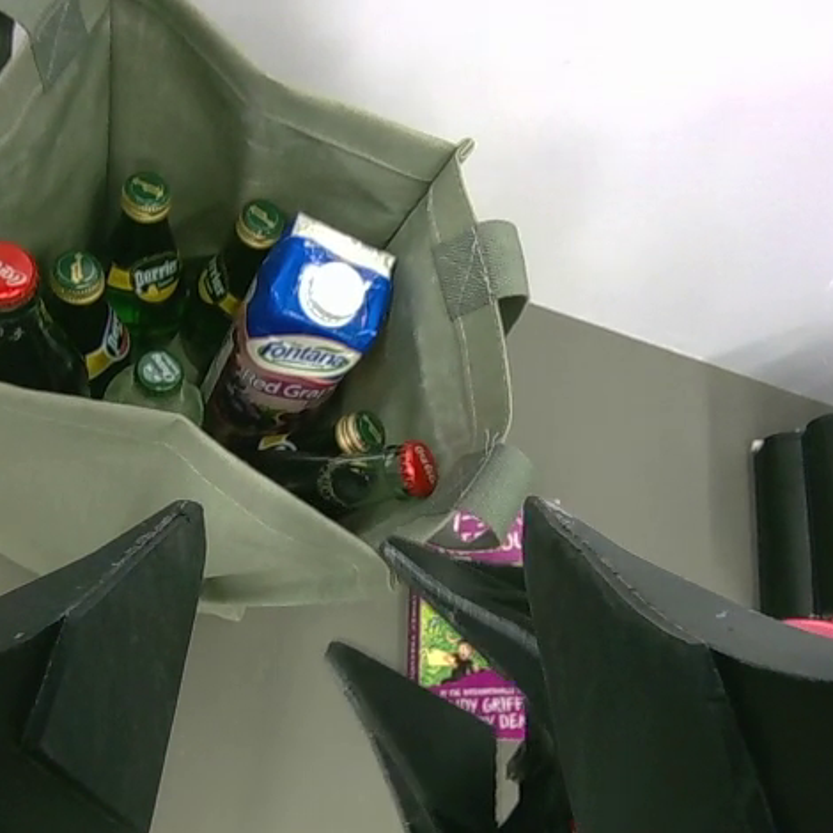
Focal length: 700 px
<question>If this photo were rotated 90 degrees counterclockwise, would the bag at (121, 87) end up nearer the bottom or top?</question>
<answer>bottom</answer>
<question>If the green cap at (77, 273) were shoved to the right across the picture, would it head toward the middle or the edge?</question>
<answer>the middle</answer>
